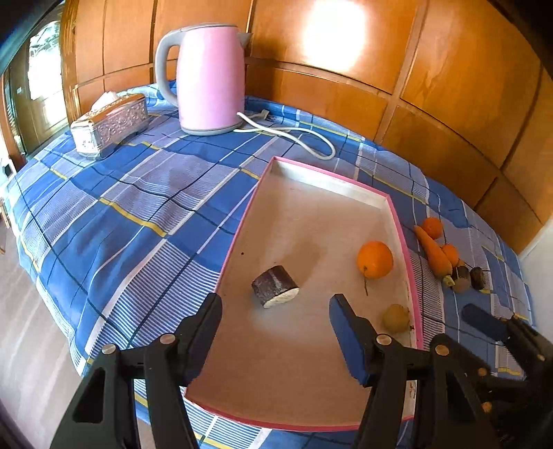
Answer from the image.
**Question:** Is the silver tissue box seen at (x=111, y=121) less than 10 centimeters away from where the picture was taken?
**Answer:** no

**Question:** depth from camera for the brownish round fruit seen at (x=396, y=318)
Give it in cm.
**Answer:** ~17.0 centimeters

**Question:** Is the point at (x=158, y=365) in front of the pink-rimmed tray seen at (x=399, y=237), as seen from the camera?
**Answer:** yes

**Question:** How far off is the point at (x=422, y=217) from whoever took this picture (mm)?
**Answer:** ~332 millimeters

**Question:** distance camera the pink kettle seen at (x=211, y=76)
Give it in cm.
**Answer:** ~29.1 centimeters

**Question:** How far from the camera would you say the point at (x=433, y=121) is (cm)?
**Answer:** ~34.8 centimeters

